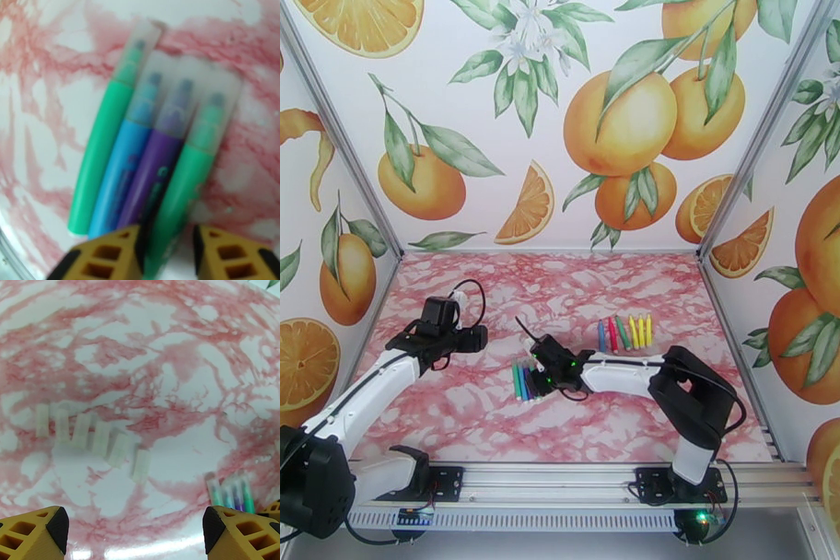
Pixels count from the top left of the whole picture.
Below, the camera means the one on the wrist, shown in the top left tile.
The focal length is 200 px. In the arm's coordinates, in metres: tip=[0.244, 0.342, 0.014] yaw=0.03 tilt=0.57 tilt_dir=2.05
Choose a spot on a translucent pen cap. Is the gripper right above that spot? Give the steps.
Translucent pen cap: pixel (212, 116)
Where the gripper would land: (175, 235)
Offset right in the image ≈ 0.017 m
Offset up in the image ≈ 0.058 m
Image right, in the arm's axes = (cos(yaw), sin(yaw)) = (cos(0.03), sin(0.03)) = (1.000, 0.030)
Image up, in the arm's axes = (-sin(yaw), cos(yaw)) = (-0.030, 1.000)
Move = offset right · image right + offset up · image up = 0.017 · (1.000, 0.030) + 0.058 · (-0.030, 1.000) = (0.015, 0.059) m
Target = tip + move = (0.244, 0.342) + (0.015, 0.059) = (0.259, 0.401) m
Length of the move = √(0.015² + 0.059²) = 0.061 m
Lined up (within 0.02 m)? 0.061 ≥ 0.02, so no
